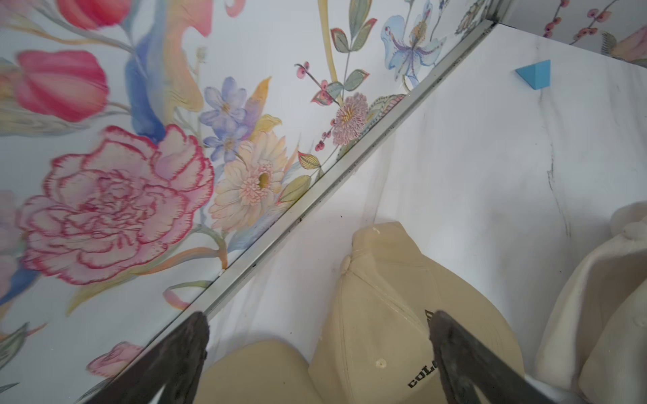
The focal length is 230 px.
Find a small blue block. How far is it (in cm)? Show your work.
Position in the image: (533, 75)
Edge pixels: (532, 64), (539, 89)
Span in pixels = sqrt((539 - 532)**2 + (89 - 64)**2) = 26 px
Real span ~ 4.3 cm
Distance from the camera = focal length * real span / span in pixels = 230 * 4.3 / 26 = 38.0 cm
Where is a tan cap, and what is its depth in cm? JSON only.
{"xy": [385, 307], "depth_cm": 17.8}
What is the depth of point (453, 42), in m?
0.495
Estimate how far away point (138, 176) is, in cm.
18.7
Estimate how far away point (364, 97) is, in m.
0.377
